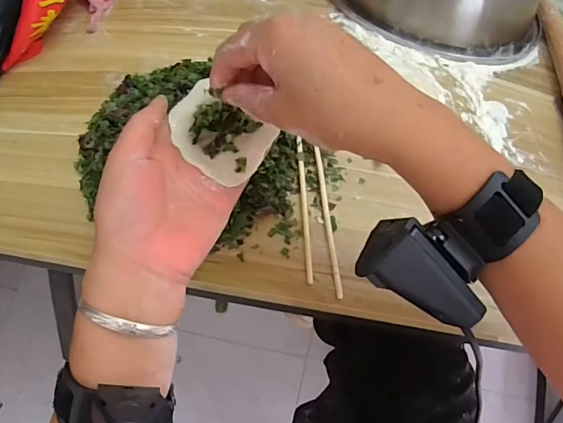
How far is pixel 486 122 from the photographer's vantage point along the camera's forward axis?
44.6 centimetres

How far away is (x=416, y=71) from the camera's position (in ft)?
1.58

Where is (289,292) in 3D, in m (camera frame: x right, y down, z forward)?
(0.006, 0.061, 0.356)

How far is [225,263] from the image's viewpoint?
0.37 metres

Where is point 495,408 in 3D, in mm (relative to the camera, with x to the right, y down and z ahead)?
(495, 431, 943)

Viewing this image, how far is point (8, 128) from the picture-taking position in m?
0.44

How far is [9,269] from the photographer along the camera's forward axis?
43.37 inches

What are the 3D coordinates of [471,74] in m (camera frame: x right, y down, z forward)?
(0.204, -0.156, 0.477)

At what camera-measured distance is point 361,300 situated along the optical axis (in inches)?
13.97

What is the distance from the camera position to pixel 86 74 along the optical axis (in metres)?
0.47

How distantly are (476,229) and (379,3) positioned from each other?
36.6cm

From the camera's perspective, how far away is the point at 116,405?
0.692ft

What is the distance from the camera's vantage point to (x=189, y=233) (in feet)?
0.90
